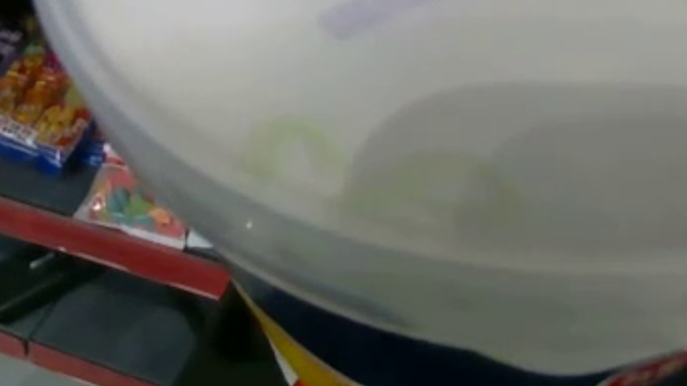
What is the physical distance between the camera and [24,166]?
0.756 meters

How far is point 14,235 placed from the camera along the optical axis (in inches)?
30.14

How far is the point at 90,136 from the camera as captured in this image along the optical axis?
76.4cm

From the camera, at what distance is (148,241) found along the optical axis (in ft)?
2.287

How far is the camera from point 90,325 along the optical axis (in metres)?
1.076

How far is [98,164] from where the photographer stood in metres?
0.749

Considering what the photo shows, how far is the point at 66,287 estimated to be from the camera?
1.108 metres

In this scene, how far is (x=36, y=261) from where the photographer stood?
1103 mm

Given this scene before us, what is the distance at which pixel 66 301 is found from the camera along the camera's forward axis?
1.102 metres

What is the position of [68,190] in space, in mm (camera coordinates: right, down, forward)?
(-301, -3, 737)
